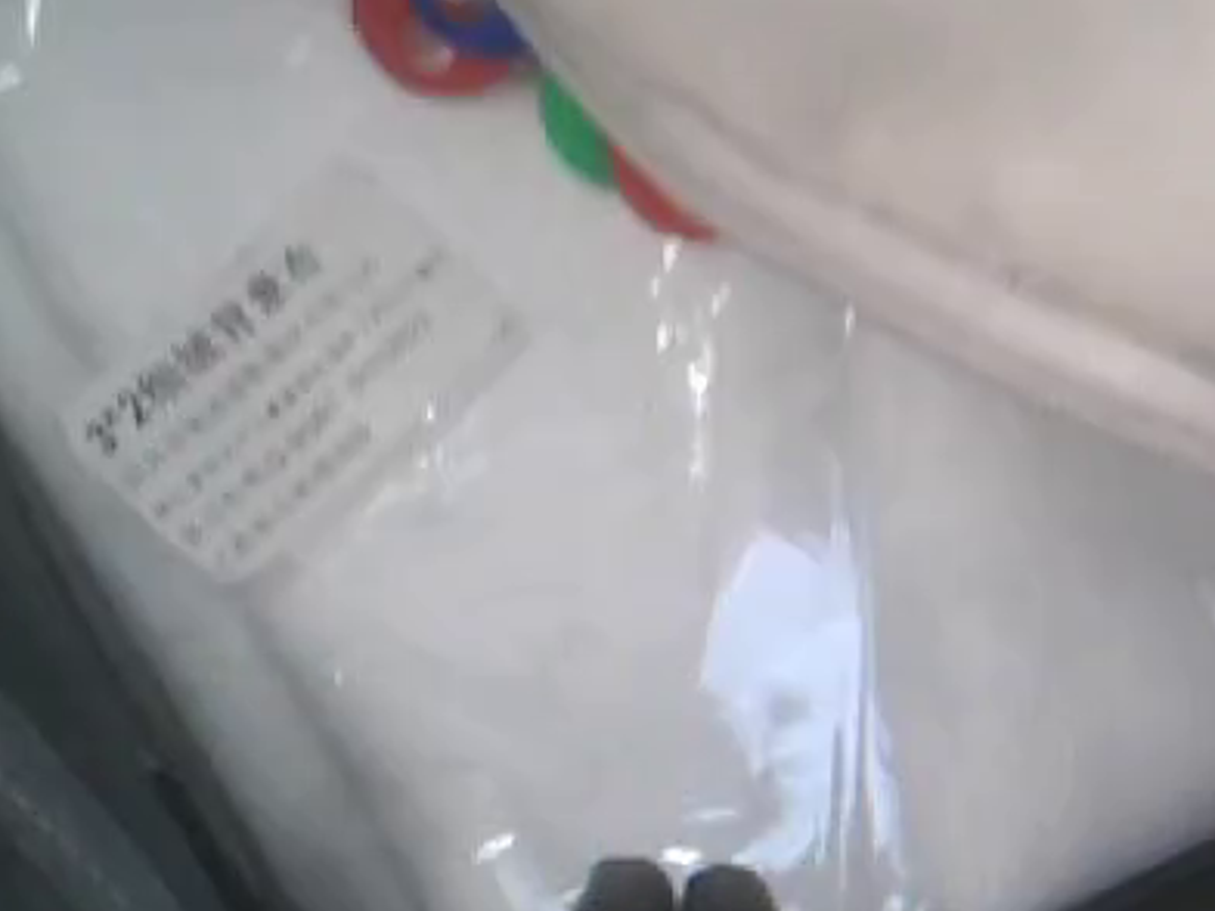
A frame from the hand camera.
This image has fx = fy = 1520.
(1) How much length does the printed label near [296, 367] have? Answer in millimetres.
Solution: 51mm, roughly.
(2) What's the printed label near [296, 367]'s width? Answer in millimetres.
Solution: Just about 33mm.
(3) The printed label near [296, 367] — depth? Answer in millimetres.
Solution: 192mm.
